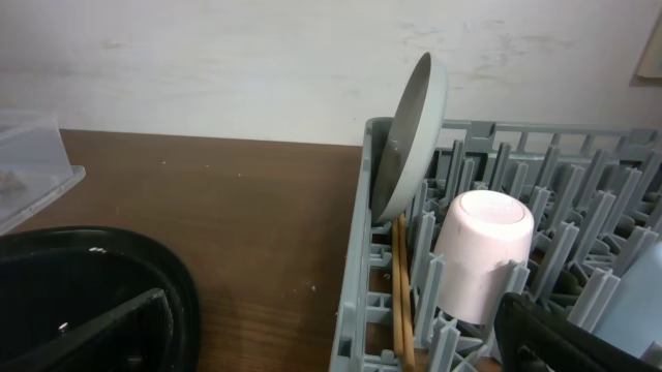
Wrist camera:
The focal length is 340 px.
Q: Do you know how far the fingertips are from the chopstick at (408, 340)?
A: 178 millimetres
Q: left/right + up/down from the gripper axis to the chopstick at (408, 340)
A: right by 58 millimetres, down by 133 millimetres
